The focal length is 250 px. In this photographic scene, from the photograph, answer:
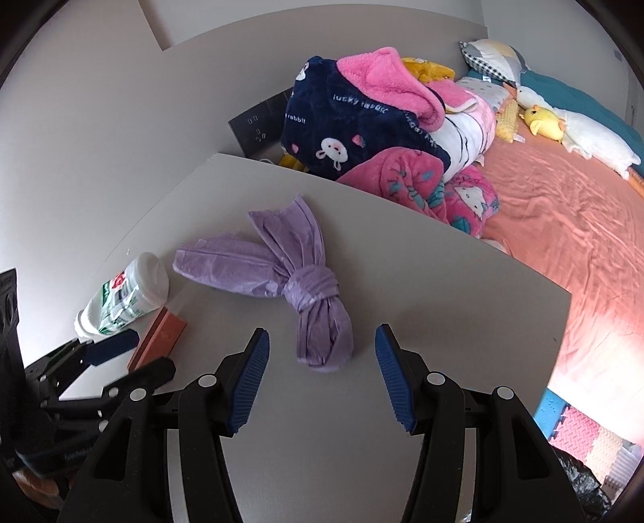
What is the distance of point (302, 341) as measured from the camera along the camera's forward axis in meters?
0.120

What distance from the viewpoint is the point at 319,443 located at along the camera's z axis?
10.7 centimetres

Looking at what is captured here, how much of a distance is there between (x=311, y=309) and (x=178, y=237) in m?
0.204

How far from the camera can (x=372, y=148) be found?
0.302 m

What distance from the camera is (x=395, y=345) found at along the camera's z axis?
0.096 m

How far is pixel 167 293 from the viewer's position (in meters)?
0.192

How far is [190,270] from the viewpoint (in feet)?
0.519

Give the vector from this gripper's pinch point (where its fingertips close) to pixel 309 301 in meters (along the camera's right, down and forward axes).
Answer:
(-0.008, -0.020, 0.004)

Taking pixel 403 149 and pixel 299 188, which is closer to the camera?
pixel 299 188

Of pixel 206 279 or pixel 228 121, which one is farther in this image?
pixel 228 121

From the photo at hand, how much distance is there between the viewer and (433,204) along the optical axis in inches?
11.58

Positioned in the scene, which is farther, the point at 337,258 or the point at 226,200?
the point at 226,200

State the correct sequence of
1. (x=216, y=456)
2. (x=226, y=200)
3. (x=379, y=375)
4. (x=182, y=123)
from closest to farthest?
(x=216, y=456)
(x=379, y=375)
(x=226, y=200)
(x=182, y=123)

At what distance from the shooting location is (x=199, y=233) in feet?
0.769

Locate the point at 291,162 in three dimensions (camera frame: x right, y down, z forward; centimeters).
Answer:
(-5.7, -19.7, 41.8)

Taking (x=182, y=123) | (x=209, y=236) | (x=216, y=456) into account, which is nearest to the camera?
(x=216, y=456)

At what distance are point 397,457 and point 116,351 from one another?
219 mm

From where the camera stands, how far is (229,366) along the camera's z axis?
0.281 ft

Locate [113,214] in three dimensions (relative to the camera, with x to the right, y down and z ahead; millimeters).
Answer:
(-324, -88, 274)

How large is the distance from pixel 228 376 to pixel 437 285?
124mm

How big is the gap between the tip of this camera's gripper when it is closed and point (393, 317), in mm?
42

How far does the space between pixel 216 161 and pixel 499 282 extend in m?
0.396

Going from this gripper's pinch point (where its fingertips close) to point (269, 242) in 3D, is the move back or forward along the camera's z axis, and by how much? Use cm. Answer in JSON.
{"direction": "forward", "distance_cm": 3.6}

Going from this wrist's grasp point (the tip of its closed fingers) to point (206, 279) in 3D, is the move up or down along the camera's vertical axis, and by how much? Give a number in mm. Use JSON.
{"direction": "up", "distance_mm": 31}

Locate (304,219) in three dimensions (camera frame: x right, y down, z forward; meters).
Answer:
(-0.014, -0.040, 0.191)

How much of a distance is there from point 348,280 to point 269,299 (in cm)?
5.5

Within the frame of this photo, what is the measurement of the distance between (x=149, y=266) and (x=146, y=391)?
155 mm
